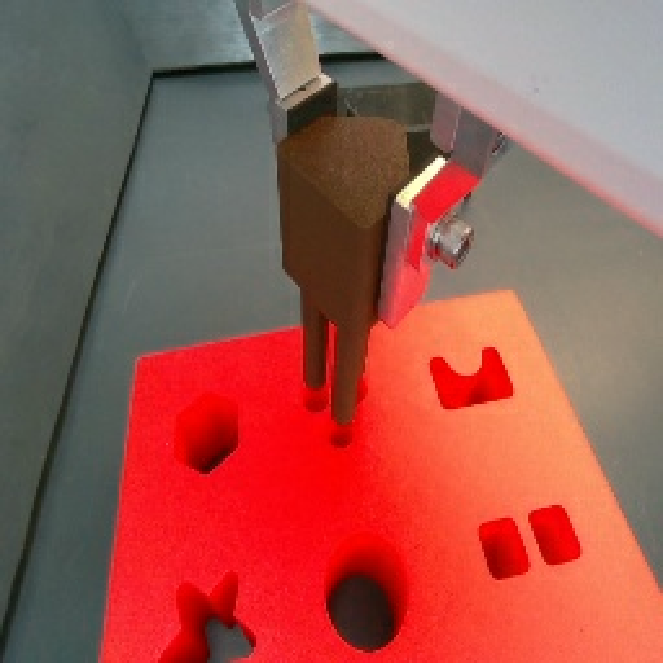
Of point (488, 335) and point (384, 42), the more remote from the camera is point (488, 335).
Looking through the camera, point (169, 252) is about 345 millimetres away.
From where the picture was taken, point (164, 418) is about 211 millimetres away.
